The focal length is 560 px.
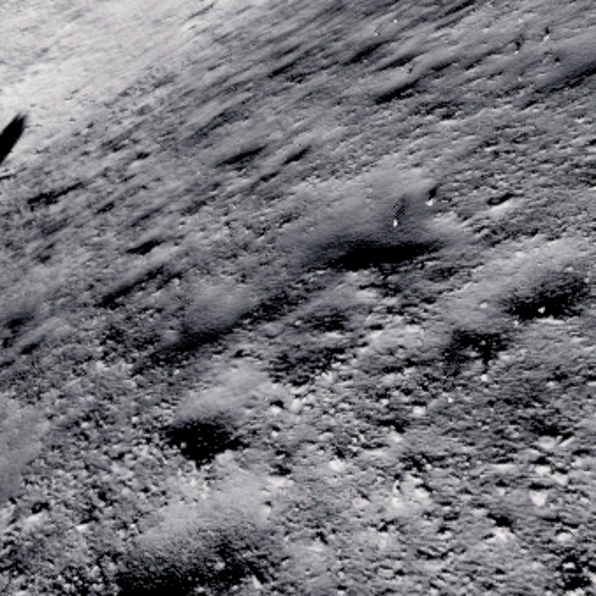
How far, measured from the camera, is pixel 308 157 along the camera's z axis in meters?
6.72

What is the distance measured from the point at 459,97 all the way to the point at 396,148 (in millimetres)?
861

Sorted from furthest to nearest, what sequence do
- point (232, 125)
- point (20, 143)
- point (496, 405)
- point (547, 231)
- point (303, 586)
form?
point (20, 143), point (232, 125), point (547, 231), point (496, 405), point (303, 586)

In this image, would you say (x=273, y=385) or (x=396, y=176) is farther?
(x=396, y=176)

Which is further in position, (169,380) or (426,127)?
(426,127)

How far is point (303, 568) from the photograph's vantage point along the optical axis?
9.65ft

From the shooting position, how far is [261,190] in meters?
6.76

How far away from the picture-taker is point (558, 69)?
5346mm

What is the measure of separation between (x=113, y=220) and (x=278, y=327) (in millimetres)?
5878

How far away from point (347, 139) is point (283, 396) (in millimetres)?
3665

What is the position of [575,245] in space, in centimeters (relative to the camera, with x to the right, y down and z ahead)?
(164, -33, 369)

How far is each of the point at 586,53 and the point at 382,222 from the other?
2.43 m

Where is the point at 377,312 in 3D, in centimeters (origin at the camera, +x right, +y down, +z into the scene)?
(52, 9, 405)

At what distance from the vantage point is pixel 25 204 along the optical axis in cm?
1581

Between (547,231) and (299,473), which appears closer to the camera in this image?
(299,473)

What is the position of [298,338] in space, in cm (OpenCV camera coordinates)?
(-2, 29, 423)

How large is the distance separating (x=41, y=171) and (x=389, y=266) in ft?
58.1

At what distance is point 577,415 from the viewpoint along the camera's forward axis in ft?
9.57

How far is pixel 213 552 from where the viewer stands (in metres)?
3.23

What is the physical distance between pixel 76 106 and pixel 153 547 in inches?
912

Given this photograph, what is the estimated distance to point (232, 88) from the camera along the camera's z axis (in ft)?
37.3

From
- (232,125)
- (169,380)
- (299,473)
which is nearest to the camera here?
(299,473)

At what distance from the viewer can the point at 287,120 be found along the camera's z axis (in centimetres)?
808
